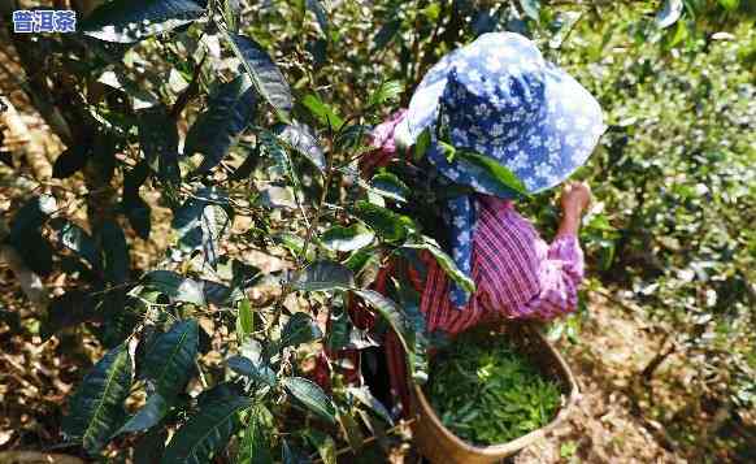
**Question:** What's the depth to the pink striped shirt at pixel <498, 263>? Measure in m. Leave out the unit.
**Answer:** 1.47

**Question:** What's the depth of the floral bucket hat at pixel <502, 124> in this frame? Measure in m. Leave out the unit.
**Answer:** 1.33

**Question:** So how far away from us is the woven basket rim in this picture? Measure in m. Leave out the unit.
**Answer:** 1.61

**Question:** Work out how far the green tea leaf at pixel <100, 400> is from the camera's viewpoint. Measure in m. Leave out the unit.
**Answer:** 1.02

**Question:** How long would a straight line from the pink striped shirt at pixel <498, 263> to the woven basket rim at pixel <520, 439> be? Measure in m. Leave out the unit.
**Answer:** 0.40

**Question:** In this picture, how far from the camera is pixel <430, 211>? Measure in m. Leave out the unit.
**Answer:** 1.41

